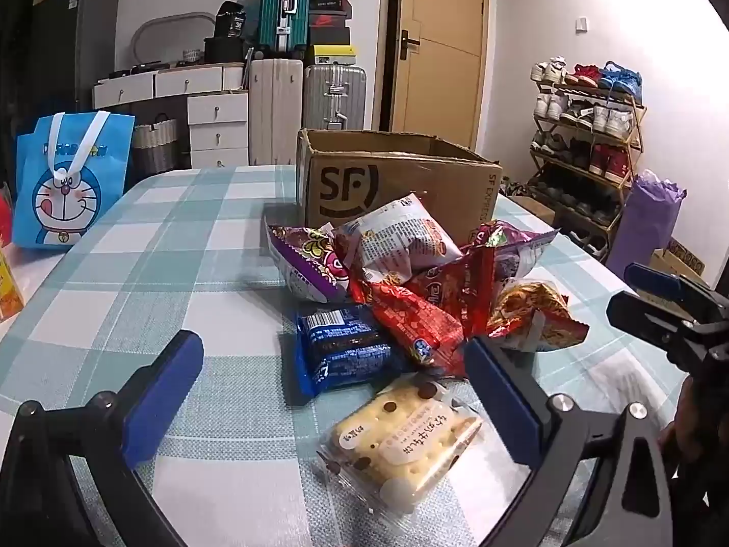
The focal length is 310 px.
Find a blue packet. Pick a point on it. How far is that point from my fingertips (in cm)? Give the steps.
Where the fingertips would meet: pixel (333, 325), depth ≈ 13.1 cm
Blue packet: pixel (343, 346), depth ≈ 20.4 cm
Forward = object depth − fingertip depth = 20.4 − 13.1 = 7.3 cm
Right of the fingertips ≈ 0.7 cm
Down from the fingertips ≈ 3.5 cm
Total distance = √(forward² + right² + down²) = √(7.3² + 0.7² + 3.5²) = 8.1 cm
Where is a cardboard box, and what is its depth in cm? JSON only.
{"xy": [349, 173], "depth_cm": 33.1}
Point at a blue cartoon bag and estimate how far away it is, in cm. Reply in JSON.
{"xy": [72, 164], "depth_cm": 46.7}
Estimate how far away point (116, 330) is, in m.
0.241
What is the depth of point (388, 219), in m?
0.285
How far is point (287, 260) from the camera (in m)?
0.273
